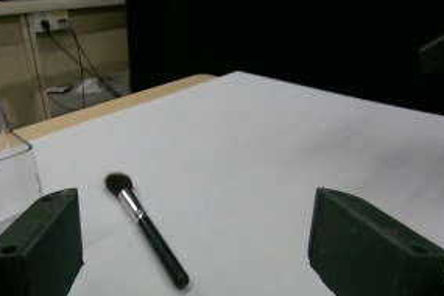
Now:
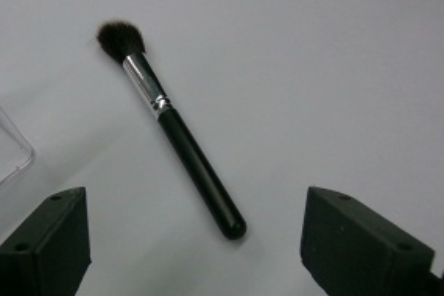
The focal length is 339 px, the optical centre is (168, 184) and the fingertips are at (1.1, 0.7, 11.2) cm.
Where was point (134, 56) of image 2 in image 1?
[126, 190]
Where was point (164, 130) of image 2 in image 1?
[140, 229]
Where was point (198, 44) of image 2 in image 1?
[168, 188]
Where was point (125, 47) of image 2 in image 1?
[121, 185]
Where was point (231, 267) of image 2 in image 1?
out of view
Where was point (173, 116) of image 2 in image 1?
[147, 220]
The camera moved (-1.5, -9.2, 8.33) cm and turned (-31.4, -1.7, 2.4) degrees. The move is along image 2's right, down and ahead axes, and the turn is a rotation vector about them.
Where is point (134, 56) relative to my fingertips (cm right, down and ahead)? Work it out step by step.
Match in image 1: (126, 190)
Lens distortion: small
Corrected for the turn = (126, 190) rotated by (31.4, 1.7, -2.4) degrees = (127, -12)
Shift in y = -12 - 56 = -68 px
Pixels from centre = -12 - 184 = -196 px
Depth = (focal length * move down - pixels from centre * move ahead) / shift = (339 * (-9.2) - (-196) * 8.33) / (-68) = (-3118.8 - (-1632.68)) / (-68) = -1486.12 / (-68) = 21.9 cm
Right of the camera = (x - centre x) * depth / focal length = (134 - 168) * 21.9 / 339 = -2.2 cm
Down from the camera = (y - centre y) * depth / focal length = (56 - 184) * 21.9 / 339 = -8.3 cm
From the fingertips = (right, down, depth) - fingertips = (-2.2, -8.3, 21.9) - (1.1, 0.7, 11.2) = (-3.3, -9.0, 10.7) cm
Would the fingertips close on that exact spot? no
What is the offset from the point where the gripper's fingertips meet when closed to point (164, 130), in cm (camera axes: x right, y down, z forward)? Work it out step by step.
Match in image 1: (140, 229)
Lens distortion: small
Corrected for the turn = (140, 229) rotated by (31.4, 1.7, -2.4) degrees = (146, 35)
Shift in y = 35 - 130 = -95 px
Pixels from centre = 35 - 184 = -149 px
Depth = (focal length * move down - pixels from centre * move ahead) / shift = (339 * (-9.2) - (-149) * 8.33) / (-95) = (-3118.8 - (-1241.17)) / (-95) = -1877.63 / (-95) = 19.8 cm
Right of the camera = (x - centre x) * depth / focal length = (164 - 168) * 19.8 / 339 = -0.2 cm
Down from the camera = (y - centre y) * depth / focal length = (130 - 184) * 19.8 / 339 = -3.2 cm
From the fingertips = (right, down, depth) - fingertips = (-0.2, -3.2, 19.8) - (1.1, 0.7, 11.2) = (-1.3, -3.9, 8.6) cm
Would the fingertips close on that exact spot? no
